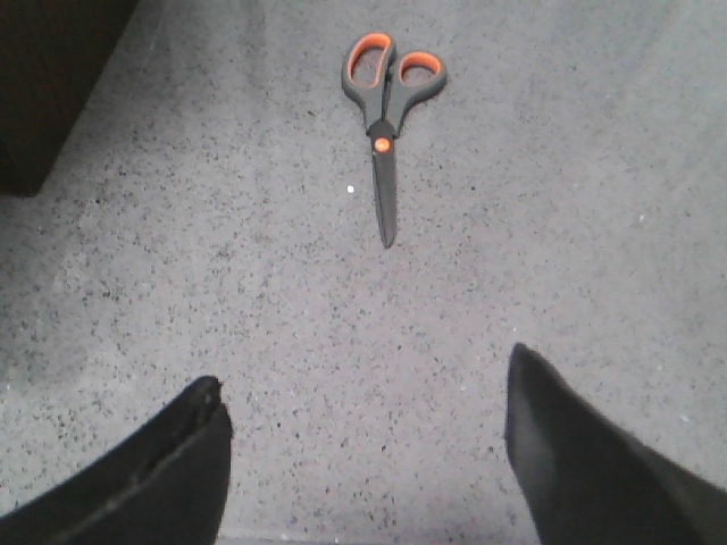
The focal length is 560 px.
* **the point at x=695, y=108 distance to camera (centimetres):** 45.8
* **the point at x=451, y=504 to the point at x=329, y=427 straight line (centimetres):** 6.6
* **the point at x=721, y=231 depth value (centimetres):** 38.0
* **farthest of the point at x=704, y=435 and the point at x=610, y=190:** point at x=610, y=190
* **estimated depth of the point at x=329, y=427 (centimetres):** 27.2
